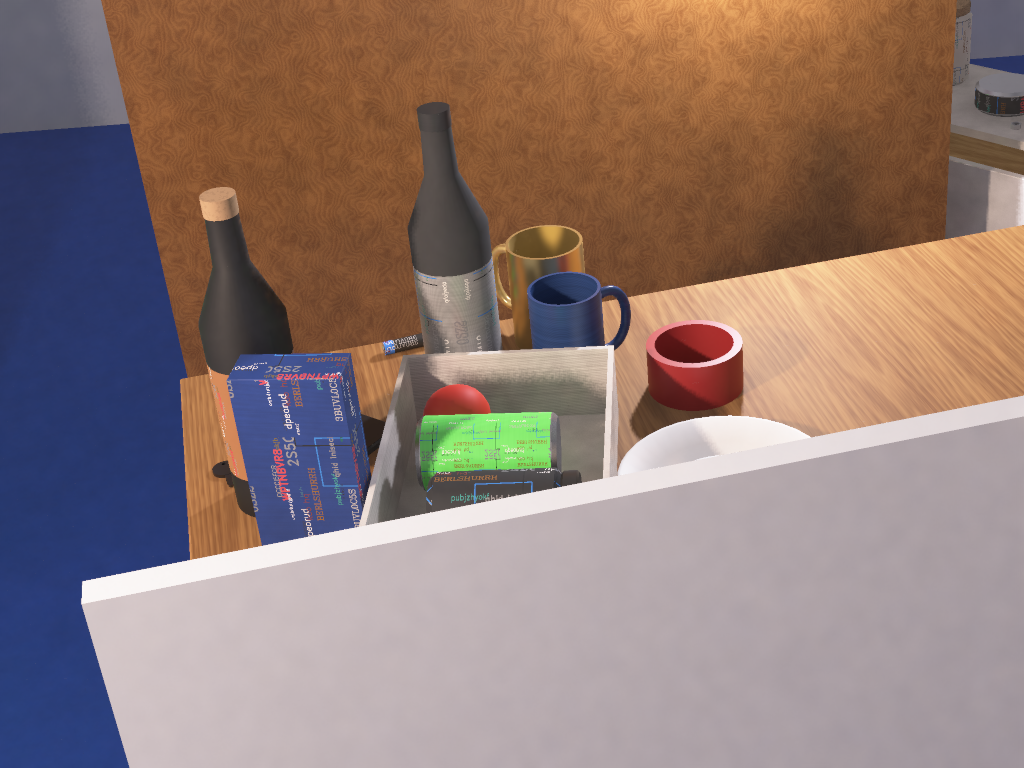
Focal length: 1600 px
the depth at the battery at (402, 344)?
About 1.67 m.
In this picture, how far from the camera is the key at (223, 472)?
The depth is 1.51 m.
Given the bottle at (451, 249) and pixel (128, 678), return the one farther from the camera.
The bottle at (451, 249) is further away.
